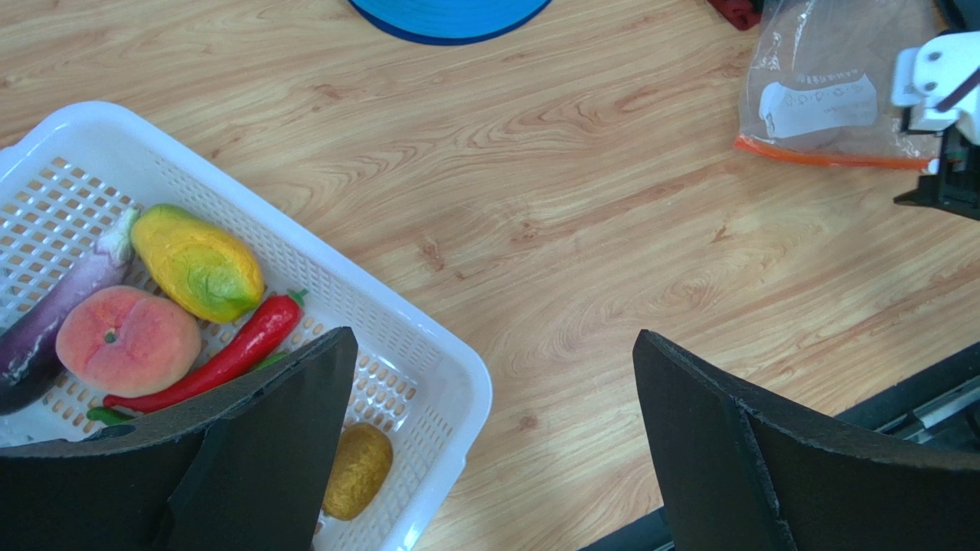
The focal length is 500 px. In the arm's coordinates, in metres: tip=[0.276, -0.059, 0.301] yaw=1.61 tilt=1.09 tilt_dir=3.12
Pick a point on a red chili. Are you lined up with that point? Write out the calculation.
Red chili: at (277, 316)
Spot straight below the gripper: (463, 365)
Gap right in the picture ≈ -0.142 m
Gap up in the picture ≈ 0.039 m
Picture right, in the arm's axes = (cos(yaw), sin(yaw)) = (cos(1.61), sin(1.61)) = (-0.039, 0.999)
Picture up, in the arm's axes = (-sin(yaw), cos(yaw)) = (-0.999, -0.039)
Move = gap right × picture right + gap up × picture up = -0.142 × (-0.039, 0.999) + 0.039 × (-0.999, -0.039) = (-0.033, -0.143) m
Goal = tip + move = (0.276, -0.059) + (-0.033, -0.143) = (0.243, -0.202) m
Length of the move = √((-0.033)² + (-0.143)²) = 0.147 m
Lined up (within 0.02 m)? 0.147 ≥ 0.02, so no
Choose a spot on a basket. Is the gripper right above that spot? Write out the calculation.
Basket: at (96, 163)
Spot straight below the gripper: (463, 365)
Gap right in the picture ≈ -0.263 m
Gap up in the picture ≈ 0.139 m
Picture right, in the arm's axes = (cos(yaw), sin(yaw)) = (cos(1.61), sin(1.61)) = (-0.039, 0.999)
Picture up, in the arm's axes = (-sin(yaw), cos(yaw)) = (-0.999, -0.039)
Move = gap right × picture right + gap up × picture up = -0.263 × (-0.039, 0.999) + 0.139 × (-0.999, -0.039) = (-0.129, -0.268) m
Goal = tip + move = (0.276, -0.059) + (-0.129, -0.268) = (0.147, -0.327) m
Length of the move = √((-0.129)² + (-0.268)²) = 0.297 m
Lined up (within 0.02 m)? 0.297 ≥ 0.02, so no
